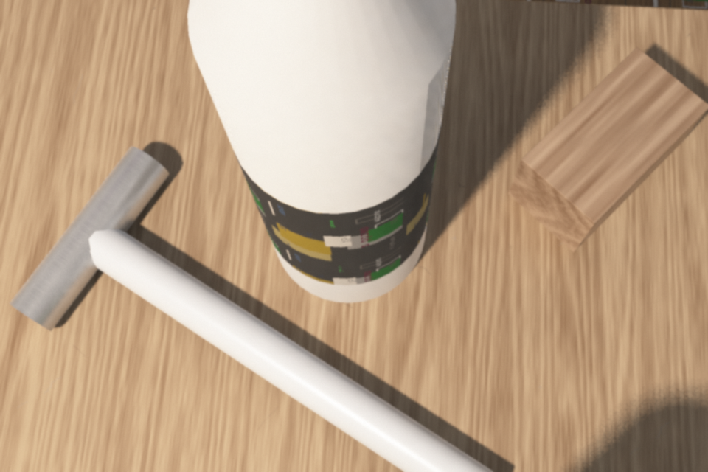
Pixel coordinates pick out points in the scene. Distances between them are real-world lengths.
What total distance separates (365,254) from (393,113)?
142mm

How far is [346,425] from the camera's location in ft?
1.505

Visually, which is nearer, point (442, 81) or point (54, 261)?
point (442, 81)

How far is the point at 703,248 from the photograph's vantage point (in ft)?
1.645

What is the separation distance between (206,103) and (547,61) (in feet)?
0.685

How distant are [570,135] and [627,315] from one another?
0.350 ft

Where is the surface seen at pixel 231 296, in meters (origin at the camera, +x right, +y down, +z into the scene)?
(-0.070, 0.034, 0.503)

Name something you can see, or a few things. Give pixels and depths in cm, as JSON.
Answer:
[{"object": "hammer", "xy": [217, 320], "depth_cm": 47.3}]

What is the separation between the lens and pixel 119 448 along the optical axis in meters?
0.479

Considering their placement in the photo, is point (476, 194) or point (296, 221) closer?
point (296, 221)

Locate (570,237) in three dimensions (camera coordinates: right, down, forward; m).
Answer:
(0.120, 0.001, 0.490)

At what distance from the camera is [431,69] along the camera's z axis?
28.0cm

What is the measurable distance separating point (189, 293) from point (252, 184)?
132mm

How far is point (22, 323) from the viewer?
0.502 metres

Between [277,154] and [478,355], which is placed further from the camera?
[478,355]

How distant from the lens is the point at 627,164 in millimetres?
462

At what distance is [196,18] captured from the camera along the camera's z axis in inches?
11.11

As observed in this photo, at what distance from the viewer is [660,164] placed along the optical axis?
0.513 meters
